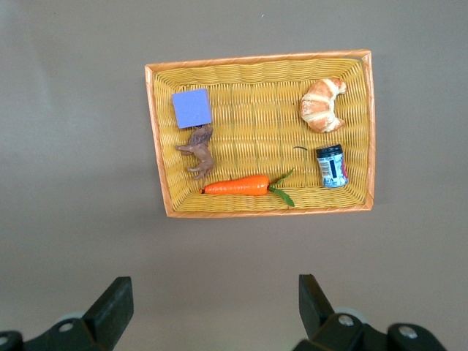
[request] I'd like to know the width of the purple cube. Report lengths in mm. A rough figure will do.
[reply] 62
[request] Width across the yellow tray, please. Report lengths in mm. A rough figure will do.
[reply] 394
